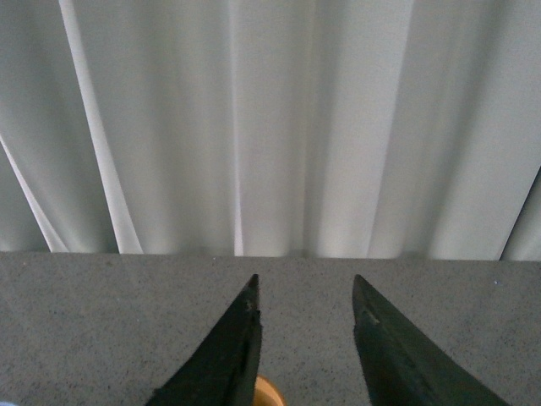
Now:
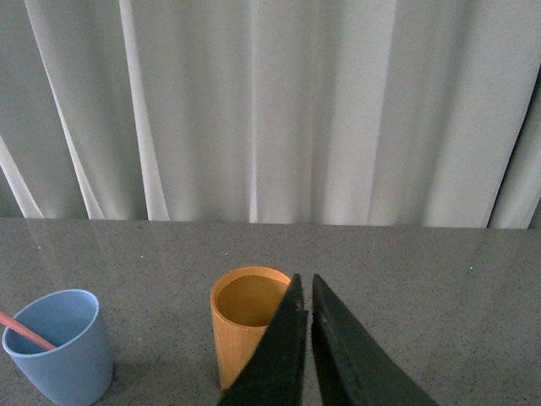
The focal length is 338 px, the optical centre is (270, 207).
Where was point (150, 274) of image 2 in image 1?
[116, 331]
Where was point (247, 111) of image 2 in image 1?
[228, 134]
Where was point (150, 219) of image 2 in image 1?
[121, 252]
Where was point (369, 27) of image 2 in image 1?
[376, 38]
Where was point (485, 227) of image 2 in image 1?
[498, 260]
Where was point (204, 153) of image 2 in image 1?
[180, 180]
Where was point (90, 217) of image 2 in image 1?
[52, 250]
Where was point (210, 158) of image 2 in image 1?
[186, 186]
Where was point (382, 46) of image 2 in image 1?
[391, 62]
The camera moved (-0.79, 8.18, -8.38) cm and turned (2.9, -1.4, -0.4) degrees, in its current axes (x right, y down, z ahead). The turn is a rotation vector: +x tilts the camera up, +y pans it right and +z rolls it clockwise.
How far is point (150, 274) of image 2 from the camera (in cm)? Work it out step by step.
Match in image 1: (116, 331)
Lens distortion: small
Corrected for the turn = (116, 331) rotated by (-2.9, 1.4, 0.4) degrees = (122, 348)
Disparity in y = 348 - 274 = 74 px
Pixels from centre = 348 - 207 = 141 px
Depth = (focal length * move down - pixels from centre * move ahead) / disparity = (338 * 8.18 - 141 * (-8.38)) / 74 = (2764.84 - (-1181.58)) / 74 = 3946.42 / 74 = 53.3 cm
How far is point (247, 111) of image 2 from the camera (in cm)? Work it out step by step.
Match in image 1: (228, 134)
Lens distortion: small
Corrected for the turn = (228, 134) rotated by (-2.9, 1.4, 0.4) degrees = (237, 152)
Disparity in y = 152 - 111 = 41 px
Pixels from centre = 152 - 207 = -55 px
Depth = (focal length * move down - pixels from centre * move ahead) / disparity = (338 * 8.18 - (-55) * (-8.38)) / 41 = (2764.84 - 460.9) / 41 = 2303.94 / 41 = 56.2 cm
